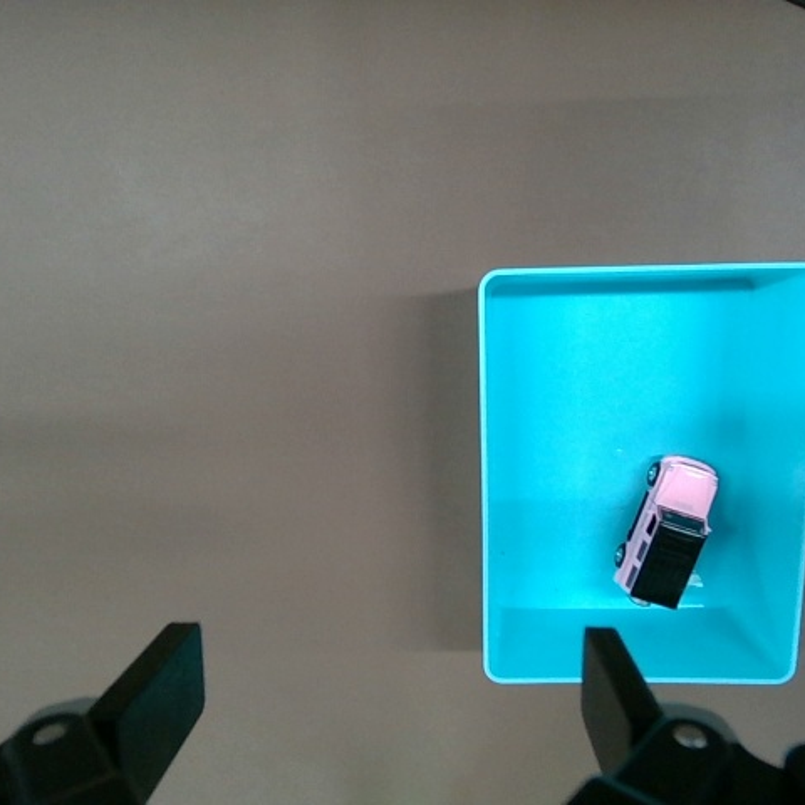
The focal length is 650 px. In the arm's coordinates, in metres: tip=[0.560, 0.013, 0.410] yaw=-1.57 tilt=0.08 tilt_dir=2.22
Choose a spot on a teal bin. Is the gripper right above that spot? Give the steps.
Teal bin: at (614, 368)
Going straight down, the gripper lands at: (455, 394)
Offset right in the picture ≈ 0.138 m
Offset up in the picture ≈ 0.023 m
Picture right, in the arm's axes = (cos(yaw), sin(yaw)) = (cos(-1.57), sin(-1.57)) = (0.001, -1.000)
Picture up, in the arm's axes = (-sin(yaw), cos(yaw)) = (1.000, 0.001)
Move = offset right × picture right + offset up × picture up = 0.138 × (0.001, -1.000) + 0.023 × (1.000, 0.001) = (0.023, -0.138) m
Target = tip + move = (0.560, 0.013) + (0.023, -0.138) = (0.583, -0.125) m
Length of the move = √(0.023² + (-0.138)²) = 0.140 m
Lined up (within 0.02 m)? 0.140 ≥ 0.02, so no
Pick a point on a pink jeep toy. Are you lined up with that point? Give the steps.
Pink jeep toy: at (656, 557)
Going straight down, the gripper lands at: (455, 394)
Offset right in the picture ≈ 0.168 m
Offset up in the picture ≈ -0.132 m
Picture right, in the arm's axes = (cos(yaw), sin(yaw)) = (cos(-1.57), sin(-1.57)) = (0.001, -1.000)
Picture up, in the arm's axes = (-sin(yaw), cos(yaw)) = (1.000, 0.001)
Move = offset right × picture right + offset up × picture up = 0.168 × (0.001, -1.000) + (-0.132) × (1.000, 0.001) = (-0.132, -0.168) m
Target = tip + move = (0.560, 0.013) + (-0.132, -0.168) = (0.428, -0.155) m
Length of the move = √((-0.132)² + (-0.168)²) = 0.214 m
Lined up (within 0.02 m)? 0.214 ≥ 0.02, so no
